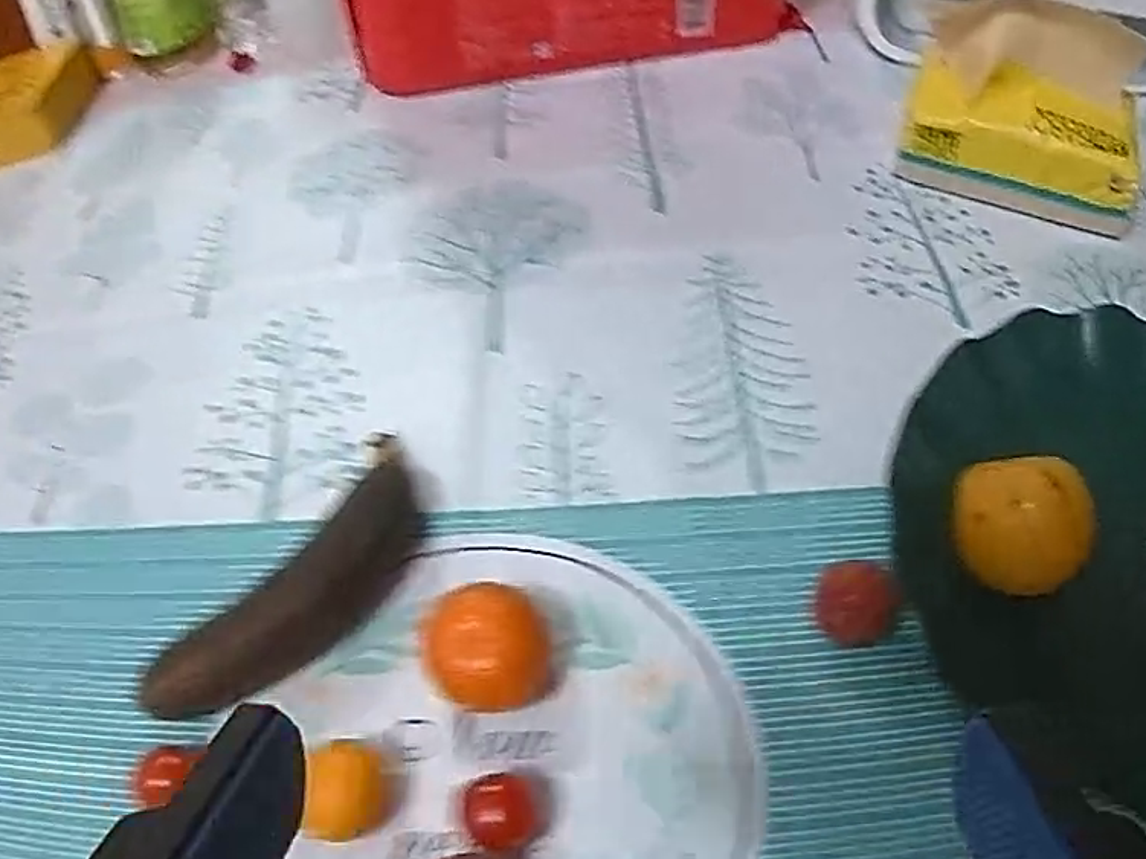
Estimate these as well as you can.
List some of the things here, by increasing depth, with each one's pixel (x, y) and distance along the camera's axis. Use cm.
orange fruit: [347, 791]; 28.8 cm
red cherry tomato: [498, 810]; 28.8 cm
red cherry tomato: [160, 772]; 29.4 cm
orange fruit: [1023, 525]; 30.7 cm
orange fruit: [486, 646]; 30.9 cm
red cherry tomato: [856, 603]; 31.9 cm
dark brown banana: [316, 598]; 32.9 cm

